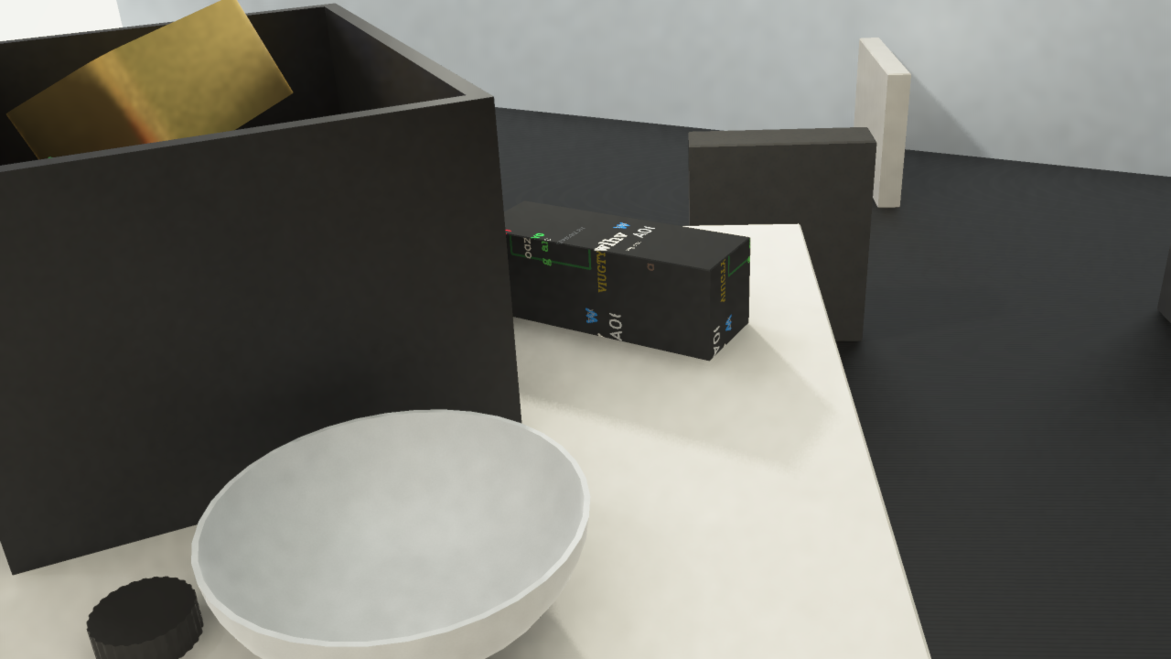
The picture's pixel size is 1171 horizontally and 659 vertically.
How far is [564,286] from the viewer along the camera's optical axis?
2.656ft

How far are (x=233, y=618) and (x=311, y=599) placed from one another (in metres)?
0.10

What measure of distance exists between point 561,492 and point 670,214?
288.7 cm

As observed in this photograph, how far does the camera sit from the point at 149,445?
588 millimetres

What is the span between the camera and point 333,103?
94.4 centimetres

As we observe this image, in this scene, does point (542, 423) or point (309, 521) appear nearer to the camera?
point (309, 521)

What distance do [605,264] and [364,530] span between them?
28.6 cm

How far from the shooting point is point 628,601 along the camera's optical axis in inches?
21.28

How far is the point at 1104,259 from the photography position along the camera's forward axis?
2914 mm

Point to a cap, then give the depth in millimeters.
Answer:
(146, 621), 518 millimeters

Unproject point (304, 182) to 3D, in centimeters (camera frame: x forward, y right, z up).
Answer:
(56.7, -14.9, 7.8)

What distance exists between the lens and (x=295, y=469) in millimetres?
578

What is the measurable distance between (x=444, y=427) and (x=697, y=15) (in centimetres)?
374.1

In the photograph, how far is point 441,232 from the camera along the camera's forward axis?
611 mm

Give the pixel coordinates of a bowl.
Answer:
(394, 538)

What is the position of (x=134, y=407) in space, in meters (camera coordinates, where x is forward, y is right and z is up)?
(0.576, -0.243, -0.042)

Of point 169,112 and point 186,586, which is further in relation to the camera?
point 169,112

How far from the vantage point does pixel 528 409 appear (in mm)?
719

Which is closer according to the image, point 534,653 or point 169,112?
point 534,653
